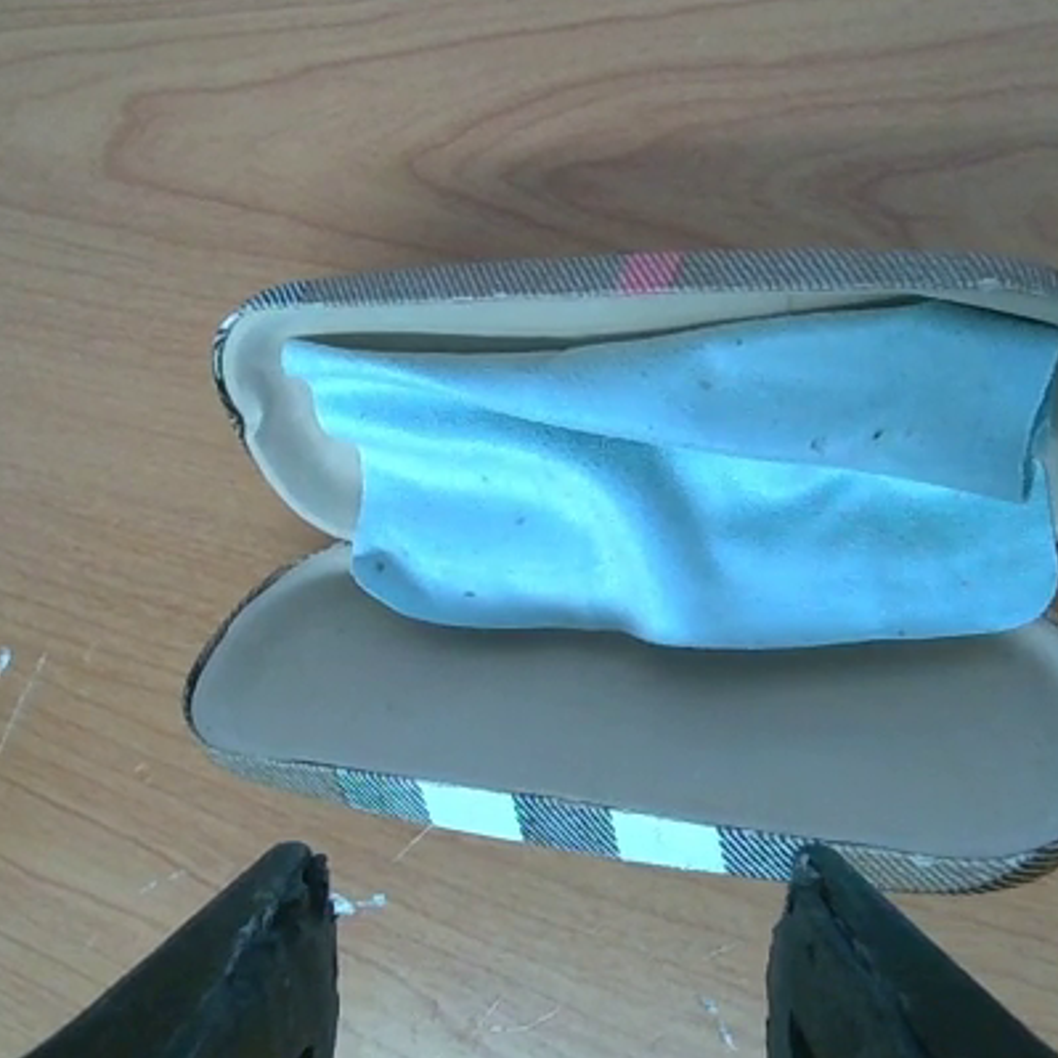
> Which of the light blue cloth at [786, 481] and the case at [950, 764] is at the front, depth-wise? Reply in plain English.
When the light blue cloth at [786, 481] and the case at [950, 764] are compared by distance to the camera, the closer is the case.
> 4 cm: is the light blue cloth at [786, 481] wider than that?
yes
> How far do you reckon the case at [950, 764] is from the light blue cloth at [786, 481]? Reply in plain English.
The direct distance between the case at [950, 764] and the light blue cloth at [786, 481] works out to 56 mm.
